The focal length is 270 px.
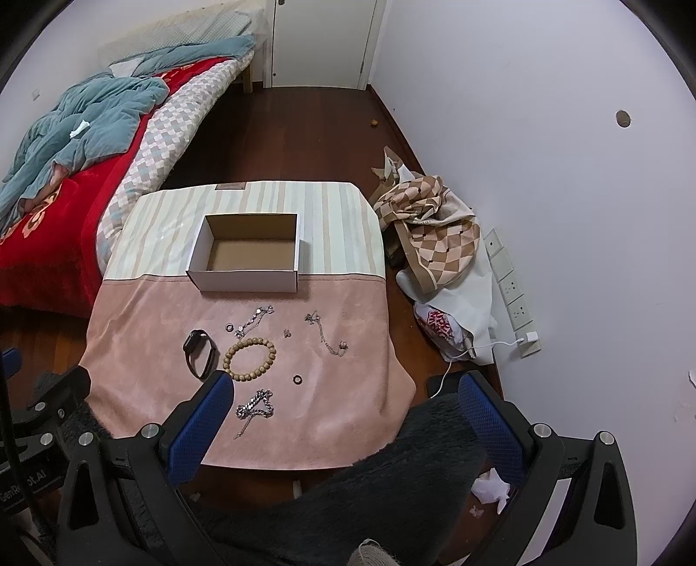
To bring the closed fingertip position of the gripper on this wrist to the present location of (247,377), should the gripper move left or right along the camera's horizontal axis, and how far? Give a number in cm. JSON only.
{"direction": "left", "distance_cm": 14.6}

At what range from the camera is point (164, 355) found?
1.164 feet

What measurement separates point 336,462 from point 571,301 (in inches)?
25.97

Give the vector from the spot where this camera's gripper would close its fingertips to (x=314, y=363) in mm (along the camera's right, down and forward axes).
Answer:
(-50, 67, 266)

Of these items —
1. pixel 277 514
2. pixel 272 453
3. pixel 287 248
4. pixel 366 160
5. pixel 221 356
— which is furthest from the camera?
pixel 366 160

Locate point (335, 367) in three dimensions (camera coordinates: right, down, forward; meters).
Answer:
(-0.017, 0.109, 0.397)

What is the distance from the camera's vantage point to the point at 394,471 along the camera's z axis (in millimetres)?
277

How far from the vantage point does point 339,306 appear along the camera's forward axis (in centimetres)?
44.4

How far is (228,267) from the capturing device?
0.444 meters

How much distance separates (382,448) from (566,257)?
0.636m

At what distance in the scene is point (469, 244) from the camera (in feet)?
2.599

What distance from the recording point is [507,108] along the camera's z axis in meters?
0.597

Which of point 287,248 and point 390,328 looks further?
point 390,328

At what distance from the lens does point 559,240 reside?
53.4cm

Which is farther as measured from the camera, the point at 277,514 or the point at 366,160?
the point at 366,160

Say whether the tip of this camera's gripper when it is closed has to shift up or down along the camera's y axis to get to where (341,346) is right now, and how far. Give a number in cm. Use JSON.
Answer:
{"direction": "down", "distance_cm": 4.3}

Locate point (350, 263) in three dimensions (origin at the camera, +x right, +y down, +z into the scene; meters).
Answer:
(0.007, -0.058, 0.485)

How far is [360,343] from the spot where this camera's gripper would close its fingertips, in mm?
295

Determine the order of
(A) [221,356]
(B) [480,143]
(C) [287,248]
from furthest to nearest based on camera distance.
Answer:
(B) [480,143] > (C) [287,248] > (A) [221,356]

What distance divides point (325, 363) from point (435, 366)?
0.599 meters

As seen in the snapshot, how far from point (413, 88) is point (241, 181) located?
111.0 centimetres

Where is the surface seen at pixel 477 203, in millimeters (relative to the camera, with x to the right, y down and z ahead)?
(490, -344, 872)

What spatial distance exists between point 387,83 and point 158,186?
1.785 m

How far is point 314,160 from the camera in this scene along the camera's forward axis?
1295mm

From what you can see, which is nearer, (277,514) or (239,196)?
(277,514)

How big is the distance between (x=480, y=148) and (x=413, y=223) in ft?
1.336

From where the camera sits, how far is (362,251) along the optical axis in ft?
1.647
